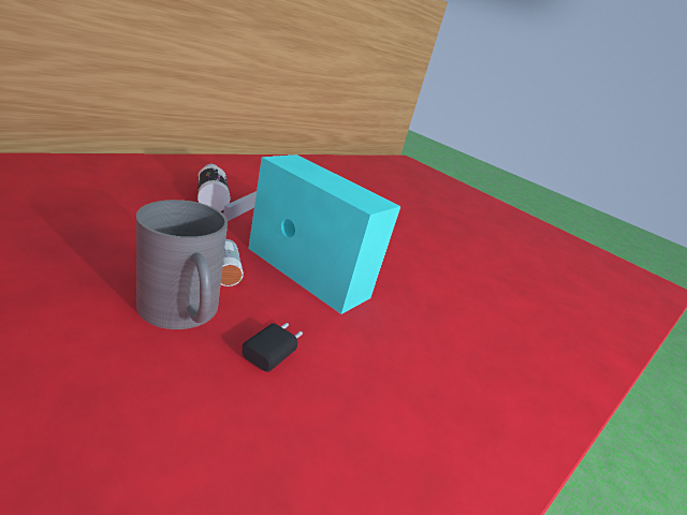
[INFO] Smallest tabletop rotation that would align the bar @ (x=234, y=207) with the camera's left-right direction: 70 degrees
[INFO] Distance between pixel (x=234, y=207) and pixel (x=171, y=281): 11.2 inches
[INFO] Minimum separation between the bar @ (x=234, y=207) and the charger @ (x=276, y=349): 10.6 inches
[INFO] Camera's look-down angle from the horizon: 28 degrees
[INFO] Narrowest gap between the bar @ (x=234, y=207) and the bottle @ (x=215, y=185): 0.2 inches
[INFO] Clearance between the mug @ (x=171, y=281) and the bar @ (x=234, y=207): 7.3 inches
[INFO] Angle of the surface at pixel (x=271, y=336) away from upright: 90 degrees
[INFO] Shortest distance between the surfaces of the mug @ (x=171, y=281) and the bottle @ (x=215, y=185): 8.1 inches
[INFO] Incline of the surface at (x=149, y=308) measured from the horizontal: 90 degrees
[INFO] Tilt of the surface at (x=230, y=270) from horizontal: 89 degrees
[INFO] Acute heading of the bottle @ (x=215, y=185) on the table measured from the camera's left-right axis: 72 degrees
